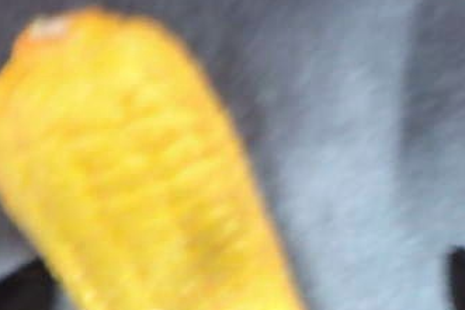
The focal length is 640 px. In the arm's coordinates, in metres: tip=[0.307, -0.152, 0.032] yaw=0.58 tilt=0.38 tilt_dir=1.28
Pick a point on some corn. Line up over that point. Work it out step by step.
Corn: at (158, 254)
Where the gripper would land: (224, 239)
Error right in the image ~ -0.022 m
Error up in the image ~ 0.011 m (as if seen from straight overhead; perspective puts the point's pixel below the landing spot)
Image right, in the arm's axes = (cos(yaw), sin(yaw)) = (cos(0.58), sin(0.58)) = (0.836, 0.548)
Image up, in the arm's axes = (-sin(yaw), cos(yaw)) = (-0.548, 0.836)
Move = error right * image right + error up * image up = -0.022 * (0.836, 0.548) + 0.011 * (-0.548, 0.836) = (-0.024, -0.003) m
New position = tip + move = (0.307, -0.152) + (-0.024, -0.003) = (0.283, -0.155) m
Distance to move = sqrt((-0.024)**2 + (-0.003)**2) = 0.024 m
Already lined up (within 0.02 m)? 0.024 >= 0.02, so no
